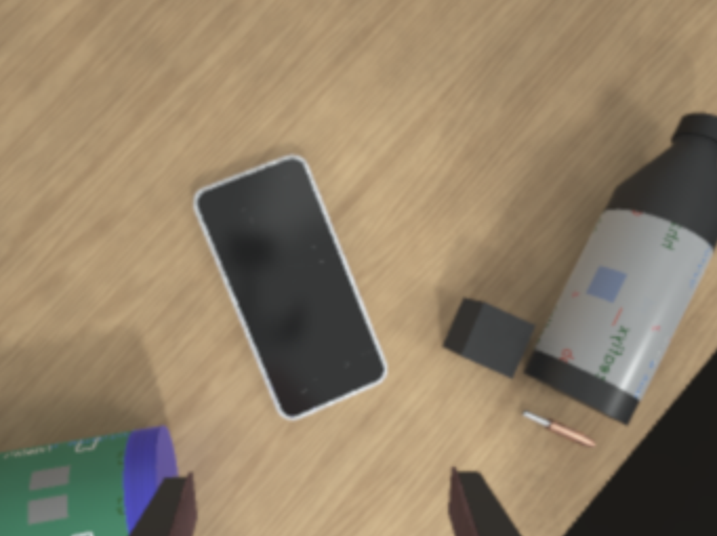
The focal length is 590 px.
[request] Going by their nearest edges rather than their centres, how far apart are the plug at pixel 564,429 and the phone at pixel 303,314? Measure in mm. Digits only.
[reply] 89
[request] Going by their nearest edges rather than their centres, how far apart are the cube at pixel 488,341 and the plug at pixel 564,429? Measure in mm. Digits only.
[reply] 33
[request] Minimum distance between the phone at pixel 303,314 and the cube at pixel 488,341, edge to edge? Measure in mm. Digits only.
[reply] 36
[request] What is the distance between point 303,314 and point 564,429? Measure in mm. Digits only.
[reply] 174
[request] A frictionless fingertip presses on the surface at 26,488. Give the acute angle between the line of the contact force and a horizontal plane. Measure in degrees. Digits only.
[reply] 49
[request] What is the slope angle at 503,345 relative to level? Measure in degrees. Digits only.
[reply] 0
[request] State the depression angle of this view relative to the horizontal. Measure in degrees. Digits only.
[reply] 79
